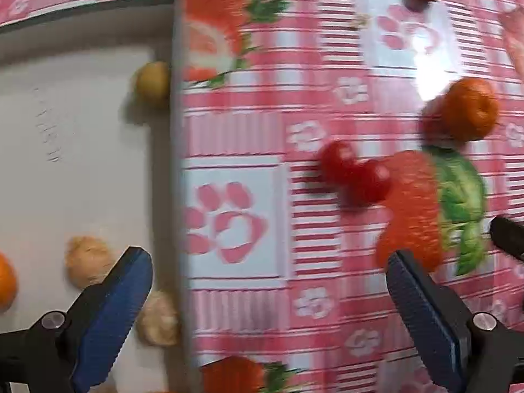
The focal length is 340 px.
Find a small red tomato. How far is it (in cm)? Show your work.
Position in the image: (336, 157)
Edges: (338, 140), (338, 184)
Size in pixels = 184 - 140 = 44 px
Actual size ≈ 2.3 cm
Depth = focal length · actual size / size in pixels = 340 · 2.3 / 44 = 17.8 cm
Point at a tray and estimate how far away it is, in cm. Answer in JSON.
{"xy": [39, 149], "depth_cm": 17.9}
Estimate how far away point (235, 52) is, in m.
0.200
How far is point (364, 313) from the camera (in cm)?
17.6
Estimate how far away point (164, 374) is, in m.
0.162
